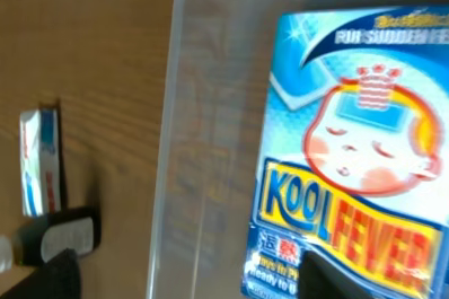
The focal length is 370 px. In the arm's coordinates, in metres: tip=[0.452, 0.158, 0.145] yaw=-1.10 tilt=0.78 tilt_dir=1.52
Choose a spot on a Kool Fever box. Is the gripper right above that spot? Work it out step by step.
Kool Fever box: at (370, 158)
Spot straight below the gripper: (345, 200)
Gap right in the picture ≈ 0.012 m
Gap up in the picture ≈ 0.023 m
Picture right, in the arm's axes = (cos(yaw), sin(yaw)) = (cos(-1.10), sin(-1.10)) = (0.454, -0.891)
Picture up, in the arm's axes = (-sin(yaw), cos(yaw)) = (0.891, 0.454)
Move = gap right × picture right + gap up × picture up = 0.012 × (0.454, -0.891) + 0.023 × (0.891, 0.454) = (0.026, 0.000) m
Goal = tip + move = (0.452, 0.158) + (0.026, 0.000) = (0.478, 0.158) m
Length of the move = √(0.026² + 0.000²) = 0.026 m
Lined up (within 0.02 m)? 0.026 ≥ 0.02, so no
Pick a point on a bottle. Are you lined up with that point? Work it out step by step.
Bottle: at (40, 239)
Spot straight below the gripper: (345, 200)
Gap right in the picture ≈ -0.256 m
Gap up in the picture ≈ -0.068 m
Picture right, in the arm's axes = (cos(yaw), sin(yaw)) = (cos(-1.10), sin(-1.10)) = (0.454, -0.891)
Picture up, in the arm's axes = (-sin(yaw), cos(yaw)) = (0.891, 0.454)
Move = gap right × picture right + gap up × picture up = -0.256 × (0.454, -0.891) + (-0.068) × (0.891, 0.454) = (-0.177, 0.197) m
Goal = tip + move = (0.452, 0.158) + (-0.177, 0.197) = (0.275, 0.355) m
Length of the move = √((-0.177)² + 0.197²) = 0.265 m
Lined up (within 0.02 m)? 0.265 ≥ 0.02, so no
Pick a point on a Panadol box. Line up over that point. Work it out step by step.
Panadol box: at (42, 158)
Spot straight below the gripper: (345, 200)
Gap right in the picture ≈ -0.321 m
Gap up in the picture ≈ -0.002 m
Picture right, in the arm's axes = (cos(yaw), sin(yaw)) = (cos(-1.10), sin(-1.10)) = (0.454, -0.891)
Picture up, in the arm's axes = (-sin(yaw), cos(yaw)) = (0.891, 0.454)
Move = gap right × picture right + gap up × picture up = -0.321 × (0.454, -0.891) + (-0.002) × (0.891, 0.454) = (-0.148, 0.285) m
Goal = tip + move = (0.452, 0.158) + (-0.148, 0.285) = (0.304, 0.443) m
Length of the move = √((-0.148)² + 0.285²) = 0.321 m
Lined up already (within 0.02 m)? 0.321 ≥ 0.02, so no
